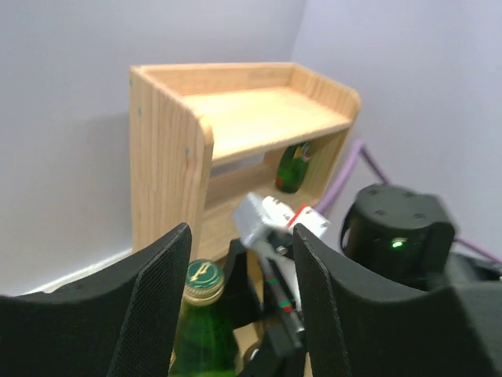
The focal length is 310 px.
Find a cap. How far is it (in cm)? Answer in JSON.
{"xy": [205, 283], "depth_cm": 19.7}
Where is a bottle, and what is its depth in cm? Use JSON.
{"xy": [293, 164], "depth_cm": 70.7}
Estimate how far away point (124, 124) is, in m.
0.587
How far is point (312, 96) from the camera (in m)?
0.687
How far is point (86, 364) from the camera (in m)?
0.063
